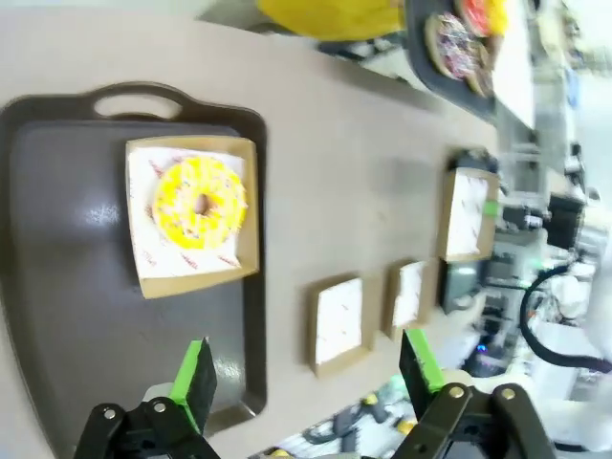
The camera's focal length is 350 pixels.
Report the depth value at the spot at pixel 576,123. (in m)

approx. 3.259 m

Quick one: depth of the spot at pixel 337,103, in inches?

approx. 18.4 in

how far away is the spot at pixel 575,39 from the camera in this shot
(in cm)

approx. 275.8 cm

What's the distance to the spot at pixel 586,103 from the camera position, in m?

approx. 3.030 m

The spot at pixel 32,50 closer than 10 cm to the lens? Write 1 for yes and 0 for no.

0

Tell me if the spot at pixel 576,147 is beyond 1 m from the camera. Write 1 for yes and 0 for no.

1

